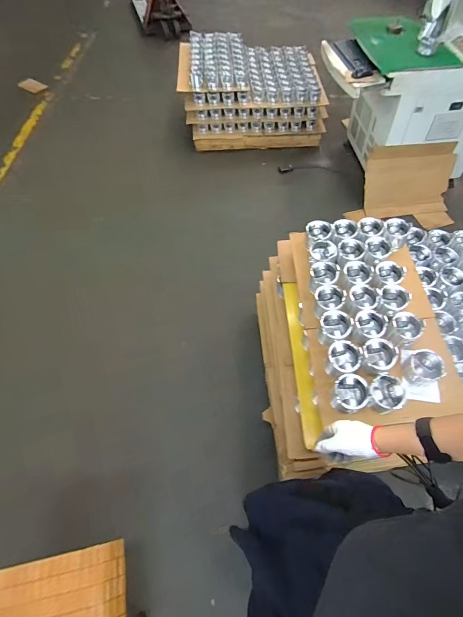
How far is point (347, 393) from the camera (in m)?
0.80
